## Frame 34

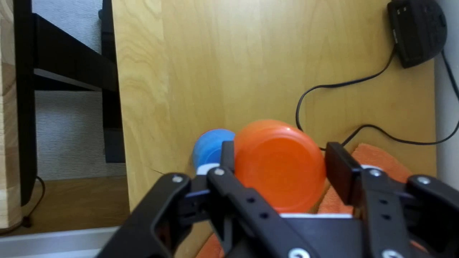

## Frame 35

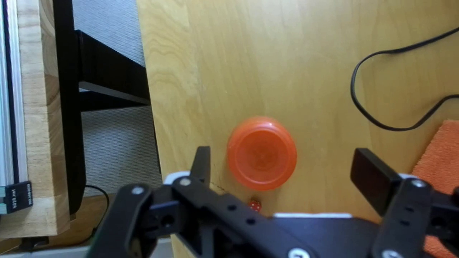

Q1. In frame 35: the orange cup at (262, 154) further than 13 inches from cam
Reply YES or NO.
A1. NO

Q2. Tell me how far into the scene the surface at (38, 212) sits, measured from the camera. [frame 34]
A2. It's roughly 44.0 inches from the lens.

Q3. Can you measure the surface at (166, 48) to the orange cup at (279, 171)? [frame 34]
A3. Around 11.1 inches, point to point.

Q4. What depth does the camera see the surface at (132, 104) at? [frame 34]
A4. Looks like 14.6 inches.

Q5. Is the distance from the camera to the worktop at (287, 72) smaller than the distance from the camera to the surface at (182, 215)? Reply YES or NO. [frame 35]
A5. NO

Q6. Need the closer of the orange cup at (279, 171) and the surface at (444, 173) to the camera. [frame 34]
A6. the orange cup at (279, 171)

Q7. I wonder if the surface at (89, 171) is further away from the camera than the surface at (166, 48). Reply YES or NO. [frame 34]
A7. YES

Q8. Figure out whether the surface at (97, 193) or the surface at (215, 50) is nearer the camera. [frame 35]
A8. I'd say the surface at (215, 50).

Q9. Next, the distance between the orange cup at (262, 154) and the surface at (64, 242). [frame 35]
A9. About 54.0 inches.

